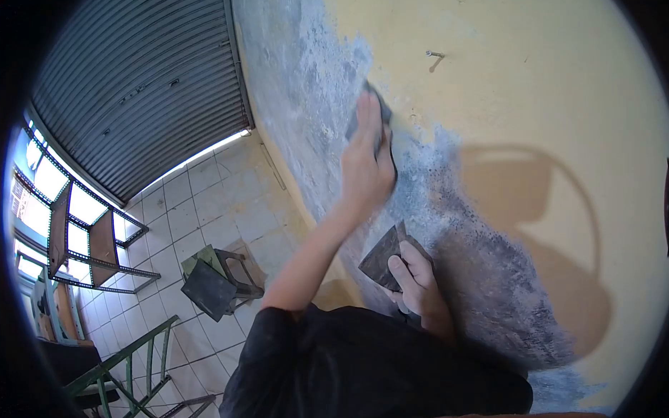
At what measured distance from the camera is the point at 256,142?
1838 millimetres

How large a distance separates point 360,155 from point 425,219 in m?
0.131

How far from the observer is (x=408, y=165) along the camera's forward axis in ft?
0.919

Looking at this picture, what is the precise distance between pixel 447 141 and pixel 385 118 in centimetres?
10.0

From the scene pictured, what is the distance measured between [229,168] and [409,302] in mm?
1836

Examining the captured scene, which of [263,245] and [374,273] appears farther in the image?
[263,245]

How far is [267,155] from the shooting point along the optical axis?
178.1 centimetres

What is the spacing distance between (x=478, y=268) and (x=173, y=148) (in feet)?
6.820

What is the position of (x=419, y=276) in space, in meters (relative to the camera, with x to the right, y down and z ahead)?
(0.118, 0.095, 0.282)

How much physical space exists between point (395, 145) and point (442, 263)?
0.623 feet

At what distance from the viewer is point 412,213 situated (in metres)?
0.322

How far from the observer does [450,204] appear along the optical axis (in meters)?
0.237

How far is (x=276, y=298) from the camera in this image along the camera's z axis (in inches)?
13.21

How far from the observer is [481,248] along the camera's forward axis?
214 mm

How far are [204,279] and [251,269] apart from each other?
0.479 metres

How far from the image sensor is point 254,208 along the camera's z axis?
1.606 m

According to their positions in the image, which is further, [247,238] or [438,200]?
[247,238]

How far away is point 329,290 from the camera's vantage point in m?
1.367

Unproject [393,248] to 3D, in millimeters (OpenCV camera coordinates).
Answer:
(79, 53, 284)

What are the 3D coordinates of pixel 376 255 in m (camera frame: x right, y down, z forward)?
(0.051, 0.057, 0.264)

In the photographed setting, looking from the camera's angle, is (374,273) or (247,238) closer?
(374,273)
